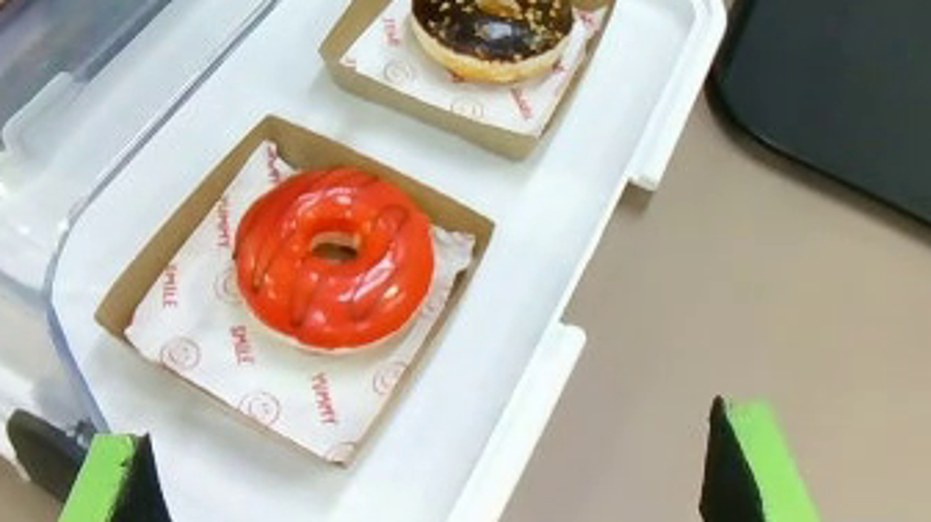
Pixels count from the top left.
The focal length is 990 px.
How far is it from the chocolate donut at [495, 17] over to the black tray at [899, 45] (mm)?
295 mm

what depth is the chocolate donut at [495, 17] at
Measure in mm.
565 mm

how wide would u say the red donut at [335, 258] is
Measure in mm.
89 mm

